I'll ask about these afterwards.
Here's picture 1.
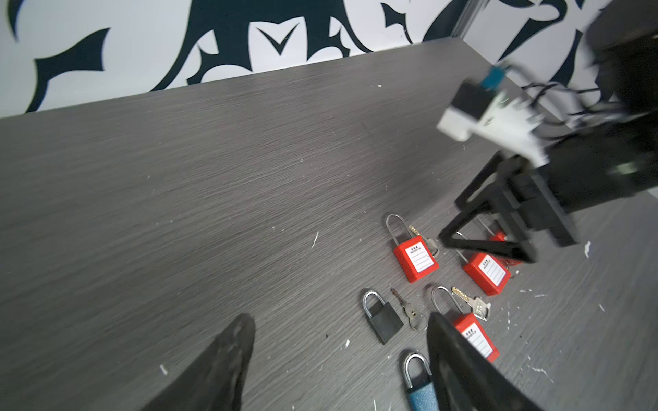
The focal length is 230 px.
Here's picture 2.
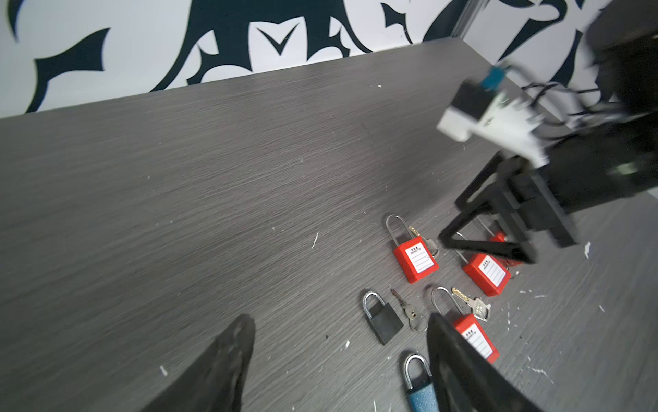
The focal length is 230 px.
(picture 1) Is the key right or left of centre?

Right.

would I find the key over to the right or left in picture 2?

Right.

